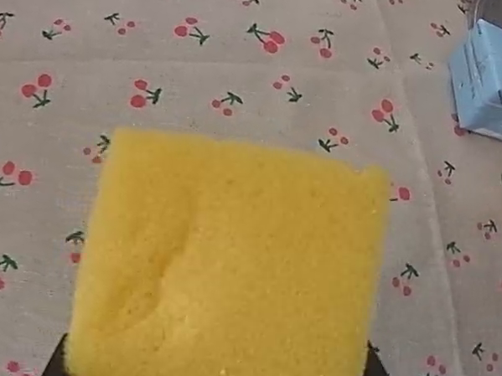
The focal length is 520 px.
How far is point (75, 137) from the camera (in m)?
0.20
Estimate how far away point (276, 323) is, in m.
0.10
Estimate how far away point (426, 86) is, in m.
0.24
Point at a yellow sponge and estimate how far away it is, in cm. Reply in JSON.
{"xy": [225, 335], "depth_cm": 9.7}
